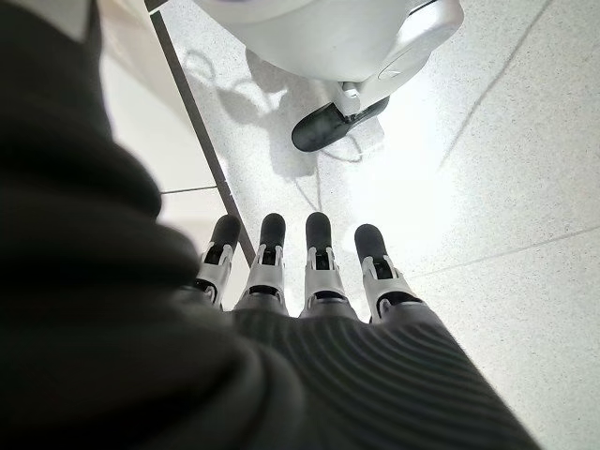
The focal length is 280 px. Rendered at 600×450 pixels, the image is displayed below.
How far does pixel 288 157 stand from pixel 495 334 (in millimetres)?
532

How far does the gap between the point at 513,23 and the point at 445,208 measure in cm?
31.8

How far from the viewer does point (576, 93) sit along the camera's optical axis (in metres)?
0.44

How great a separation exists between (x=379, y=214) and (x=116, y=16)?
1.842ft

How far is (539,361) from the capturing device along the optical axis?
0.51 meters

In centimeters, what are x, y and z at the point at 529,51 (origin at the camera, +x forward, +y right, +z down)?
(44.6, 41.7, -28.8)

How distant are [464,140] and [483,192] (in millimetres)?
100

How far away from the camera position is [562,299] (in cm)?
48.6

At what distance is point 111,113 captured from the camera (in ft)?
1.15

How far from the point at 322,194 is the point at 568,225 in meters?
0.43

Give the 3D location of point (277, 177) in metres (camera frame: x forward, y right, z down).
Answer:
(0.604, 0.005, -0.105)

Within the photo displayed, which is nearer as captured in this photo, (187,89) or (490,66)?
(490,66)

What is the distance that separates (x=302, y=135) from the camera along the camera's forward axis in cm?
55.2

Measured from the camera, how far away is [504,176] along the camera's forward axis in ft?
1.59

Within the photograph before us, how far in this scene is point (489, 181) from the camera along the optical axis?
49.2 cm

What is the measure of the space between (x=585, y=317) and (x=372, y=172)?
46.0 centimetres

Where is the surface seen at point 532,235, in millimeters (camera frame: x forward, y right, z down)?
(486, 454, 18)

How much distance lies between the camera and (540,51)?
44.2 cm

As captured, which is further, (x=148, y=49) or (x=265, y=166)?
(x=265, y=166)

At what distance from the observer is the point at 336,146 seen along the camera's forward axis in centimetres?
55.9
